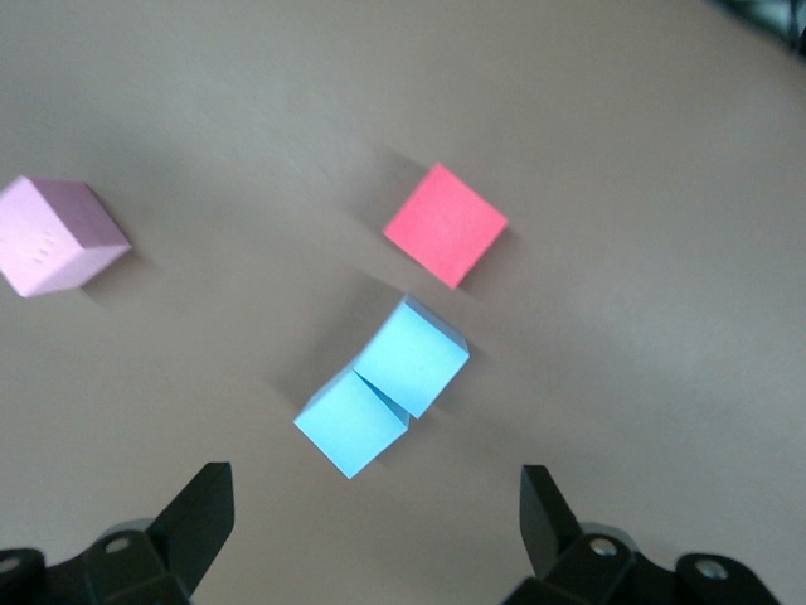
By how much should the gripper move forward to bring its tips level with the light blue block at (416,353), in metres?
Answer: ~0.183 metres.
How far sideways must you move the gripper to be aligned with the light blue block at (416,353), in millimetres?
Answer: Right 17 millimetres.
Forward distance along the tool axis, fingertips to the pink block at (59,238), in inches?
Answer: ~7.2 inches.
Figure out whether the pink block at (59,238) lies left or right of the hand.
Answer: Left.
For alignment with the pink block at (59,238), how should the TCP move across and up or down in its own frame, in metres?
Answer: Left 0.233 metres and up 0.095 metres.
